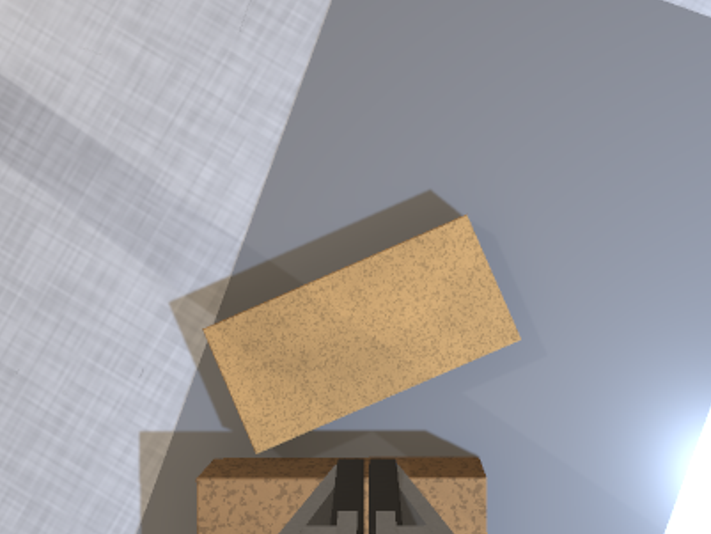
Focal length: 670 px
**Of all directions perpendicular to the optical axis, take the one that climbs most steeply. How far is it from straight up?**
86°

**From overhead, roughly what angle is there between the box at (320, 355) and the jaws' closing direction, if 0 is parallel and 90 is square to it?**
24°

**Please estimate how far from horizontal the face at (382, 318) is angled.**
0°

